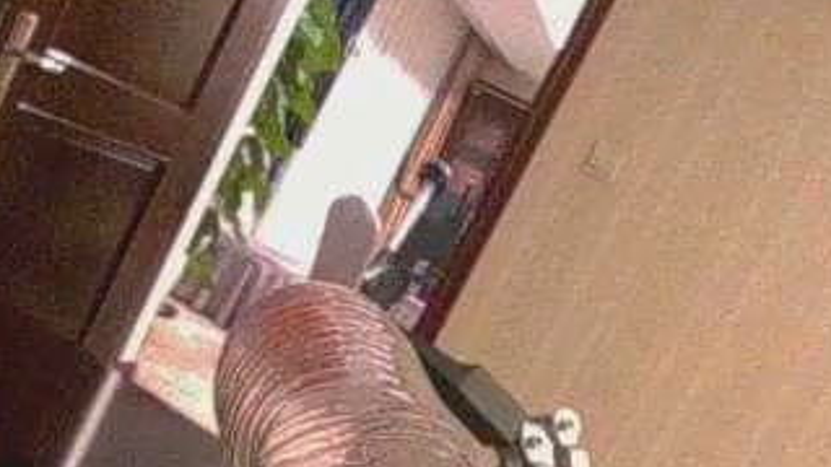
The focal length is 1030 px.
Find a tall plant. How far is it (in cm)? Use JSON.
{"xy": [292, 97], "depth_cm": 380.5}
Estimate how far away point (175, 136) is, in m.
2.782
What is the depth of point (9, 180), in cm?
240.2
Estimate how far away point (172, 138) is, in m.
2.778
